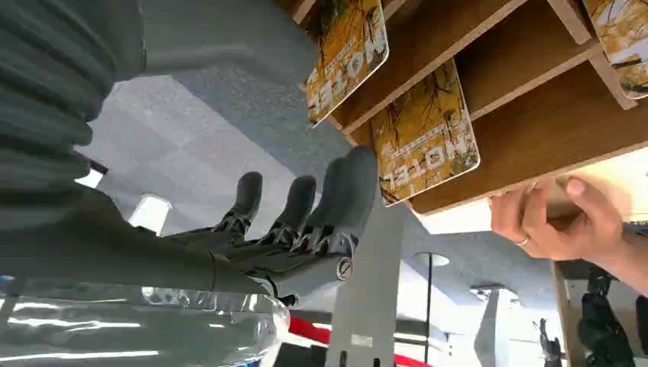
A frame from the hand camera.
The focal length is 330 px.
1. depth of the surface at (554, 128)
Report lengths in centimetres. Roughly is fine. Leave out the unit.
13
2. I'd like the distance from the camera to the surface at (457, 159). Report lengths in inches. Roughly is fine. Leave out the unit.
5
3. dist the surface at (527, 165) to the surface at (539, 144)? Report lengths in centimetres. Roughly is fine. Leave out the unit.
1
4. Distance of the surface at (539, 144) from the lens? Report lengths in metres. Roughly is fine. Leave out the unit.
0.13
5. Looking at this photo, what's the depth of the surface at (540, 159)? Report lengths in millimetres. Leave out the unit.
131
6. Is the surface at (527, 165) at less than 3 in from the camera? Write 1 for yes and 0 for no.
0
